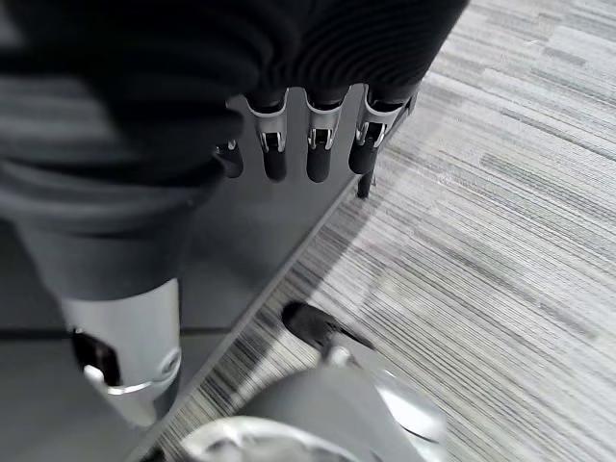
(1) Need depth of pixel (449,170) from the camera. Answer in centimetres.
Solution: 62.6 centimetres
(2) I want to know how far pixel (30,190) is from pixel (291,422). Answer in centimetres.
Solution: 14.1 centimetres
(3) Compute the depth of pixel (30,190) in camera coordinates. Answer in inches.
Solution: 2.0 inches
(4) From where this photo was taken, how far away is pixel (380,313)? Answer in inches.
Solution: 22.5 inches
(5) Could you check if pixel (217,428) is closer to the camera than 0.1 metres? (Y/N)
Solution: N
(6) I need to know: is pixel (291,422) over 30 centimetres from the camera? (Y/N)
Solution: N
